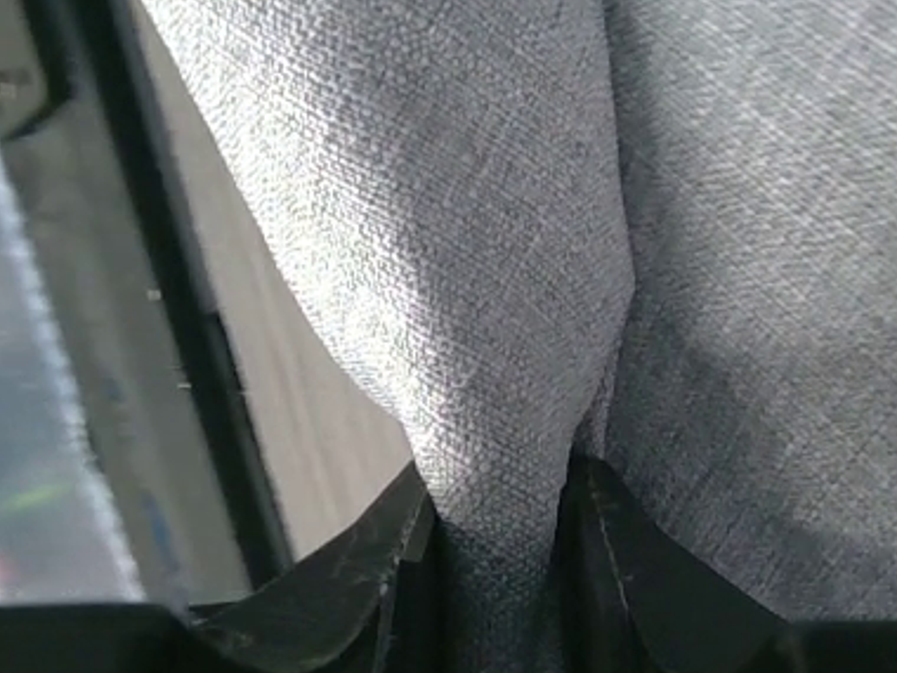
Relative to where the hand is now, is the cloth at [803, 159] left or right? Right.
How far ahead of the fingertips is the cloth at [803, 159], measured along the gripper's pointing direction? 8 millimetres.
